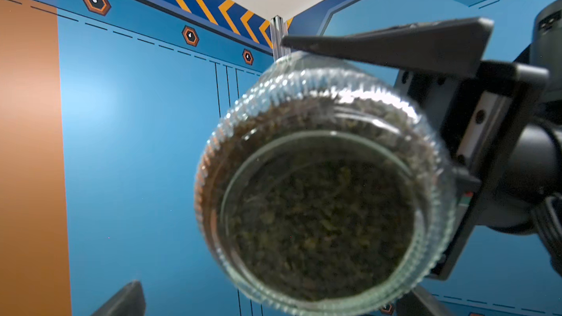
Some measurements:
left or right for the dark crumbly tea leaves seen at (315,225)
Right.
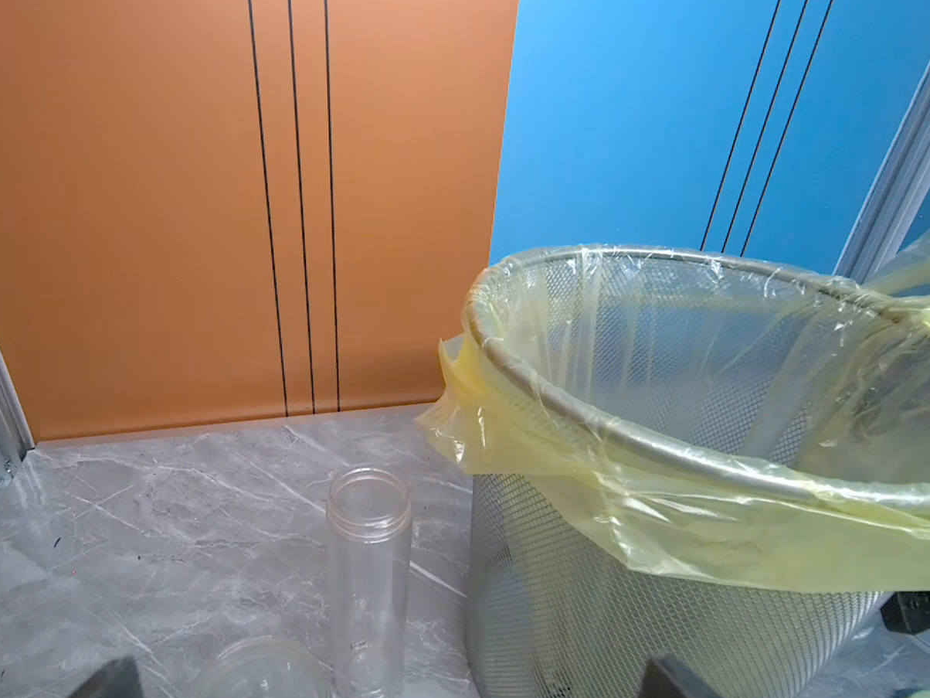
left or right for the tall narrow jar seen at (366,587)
Left.
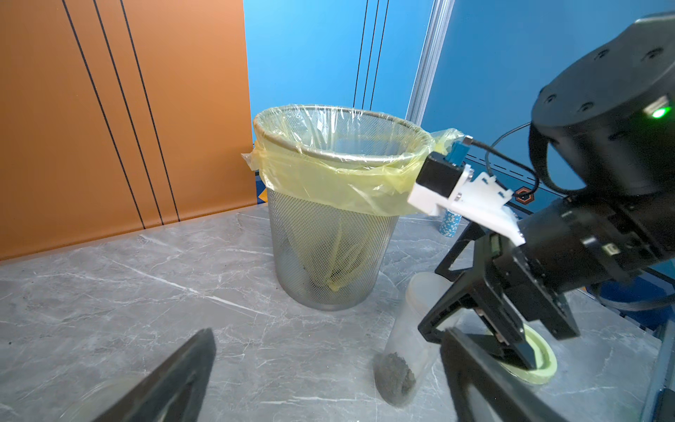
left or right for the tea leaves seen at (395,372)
Right.
